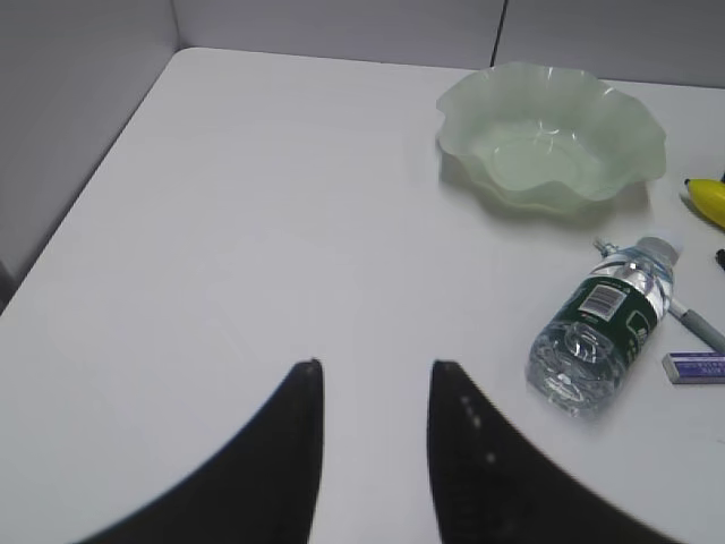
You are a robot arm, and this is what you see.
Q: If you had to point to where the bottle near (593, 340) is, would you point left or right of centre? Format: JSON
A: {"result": "right"}
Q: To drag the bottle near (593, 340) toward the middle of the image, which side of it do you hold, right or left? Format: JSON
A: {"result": "left"}
